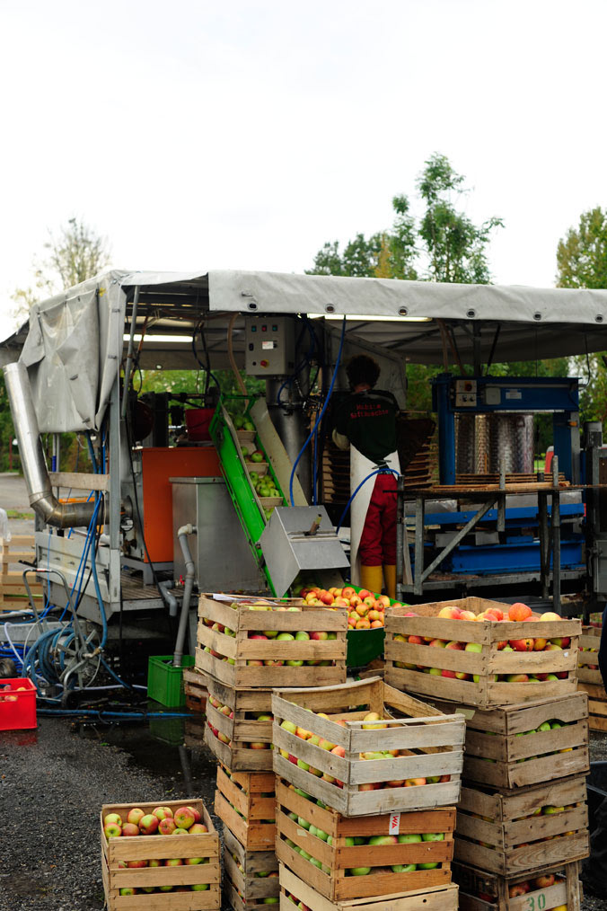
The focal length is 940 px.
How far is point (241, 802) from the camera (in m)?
4.117
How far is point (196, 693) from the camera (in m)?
7.359
